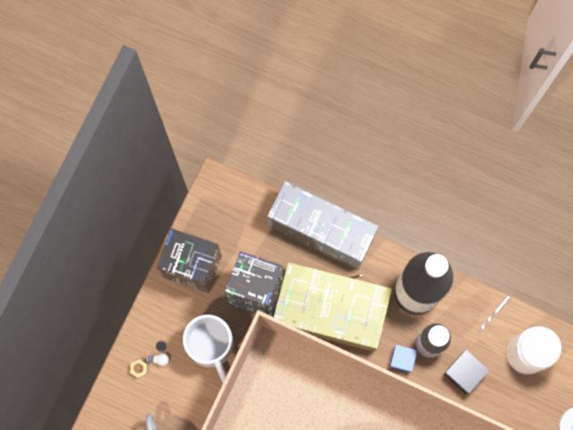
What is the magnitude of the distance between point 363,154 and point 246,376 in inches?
41.53

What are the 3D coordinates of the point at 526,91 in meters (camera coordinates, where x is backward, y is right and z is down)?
(-2.934, 0.541, -0.277)

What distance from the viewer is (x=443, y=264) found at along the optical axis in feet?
6.126

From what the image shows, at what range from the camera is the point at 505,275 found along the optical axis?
3022mm

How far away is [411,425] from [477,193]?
1047mm

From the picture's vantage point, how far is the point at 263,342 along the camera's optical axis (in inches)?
84.44

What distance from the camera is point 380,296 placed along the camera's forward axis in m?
2.098

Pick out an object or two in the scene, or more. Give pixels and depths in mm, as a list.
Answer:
- box (190, 261): 2050 mm

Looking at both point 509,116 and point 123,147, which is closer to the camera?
point 123,147

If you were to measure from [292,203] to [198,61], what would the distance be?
1.106 metres

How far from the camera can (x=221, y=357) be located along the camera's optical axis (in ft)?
6.759

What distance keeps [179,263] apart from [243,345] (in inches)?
6.85

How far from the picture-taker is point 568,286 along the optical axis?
3017 mm

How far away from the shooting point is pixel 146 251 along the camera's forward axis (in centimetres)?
254.3

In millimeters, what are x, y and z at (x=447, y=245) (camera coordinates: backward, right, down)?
(-3035, 374, 72)

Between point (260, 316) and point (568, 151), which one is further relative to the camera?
point (568, 151)

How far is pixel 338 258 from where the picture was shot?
7.053 ft
